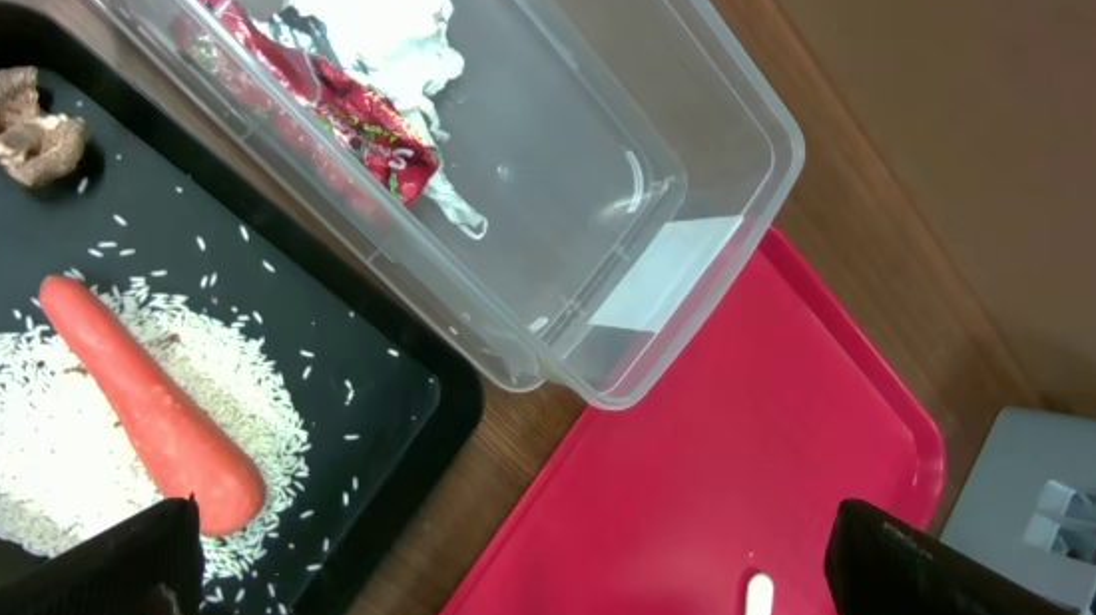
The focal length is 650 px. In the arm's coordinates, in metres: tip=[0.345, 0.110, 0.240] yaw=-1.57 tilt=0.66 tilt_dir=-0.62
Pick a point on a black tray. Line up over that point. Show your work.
Black tray: pixel (379, 422)
Going straight down, the gripper lands at: (312, 400)
Error right in the image ≈ 0.034 m
Error up in the image ≈ -0.012 m
Image right, in the arm's axes = (cos(yaw), sin(yaw)) = (cos(-1.57), sin(-1.57)) = (0.001, -1.000)
Image up, in the arm's axes = (-sin(yaw), cos(yaw)) = (1.000, 0.001)
Move = error right · image right + error up · image up = 0.034 · (0.001, -1.000) + (-0.012) · (1.000, 0.001) = (-0.012, -0.034) m
Target = tip + move = (0.345, 0.110) + (-0.012, -0.034) = (0.333, 0.076) m
Distance to move = √((-0.012)² + (-0.034)²) = 0.036 m
Lined up already (within 0.02 m)? 0.036 ≥ 0.02, so no
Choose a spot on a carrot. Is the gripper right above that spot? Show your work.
Carrot: pixel (150, 412)
Going straight down, the gripper lands at: (312, 400)
Error right in the image ≈ -0.069 m
Error up in the image ≈ -0.001 m
Image right, in the arm's axes = (cos(yaw), sin(yaw)) = (cos(-1.57), sin(-1.57)) = (0.001, -1.000)
Image up, in the arm's axes = (-sin(yaw), cos(yaw)) = (1.000, 0.001)
Move = error right · image right + error up · image up = -0.069 · (0.001, -1.000) + (-0.001) · (1.000, 0.001) = (-0.001, 0.069) m
Target = tip + move = (0.345, 0.110) + (-0.001, 0.069) = (0.344, 0.179) m
Distance to move = √((-0.001)² + 0.069²) = 0.069 m
Lined up (within 0.02 m)? 0.069 ≥ 0.02, so no
